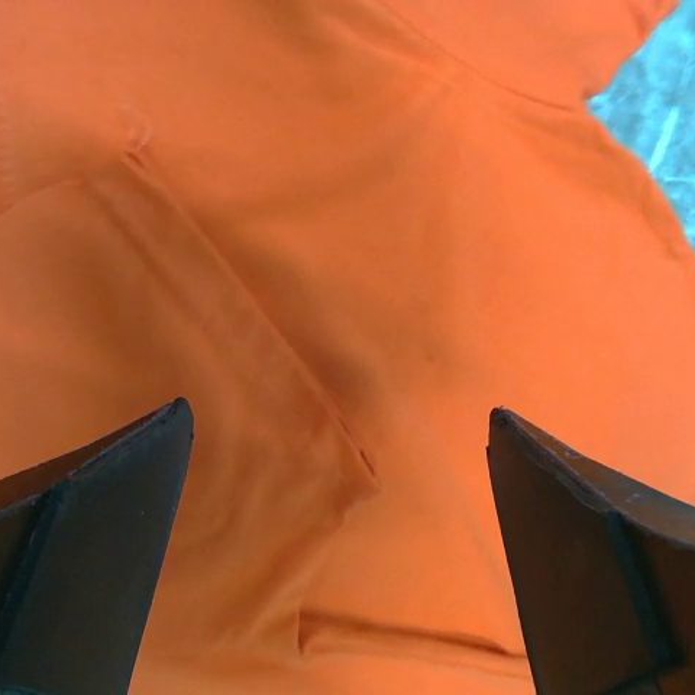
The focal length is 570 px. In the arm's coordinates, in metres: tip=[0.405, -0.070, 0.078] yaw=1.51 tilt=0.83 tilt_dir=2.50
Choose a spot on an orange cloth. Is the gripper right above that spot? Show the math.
Orange cloth: at (354, 225)
Where the gripper would land: (255, 367)
Offset right in the picture ≈ 0.039 m
Offset up in the picture ≈ 0.049 m
Picture right, in the arm's axes = (cos(yaw), sin(yaw)) = (cos(1.51), sin(1.51)) = (0.061, 0.998)
Picture up, in the arm's axes = (-sin(yaw), cos(yaw)) = (-0.998, 0.061)
Move = offset right × picture right + offset up × picture up = 0.039 × (0.061, 0.998) + 0.049 × (-0.998, 0.061) = (-0.047, 0.042) m
Goal = tip + move = (0.405, -0.070) + (-0.047, 0.042) = (0.358, -0.028) m
Distance to move = √((-0.047)² + 0.042²) = 0.063 m
Lined up (within 0.02 m)? 0.063 ≥ 0.02, so no
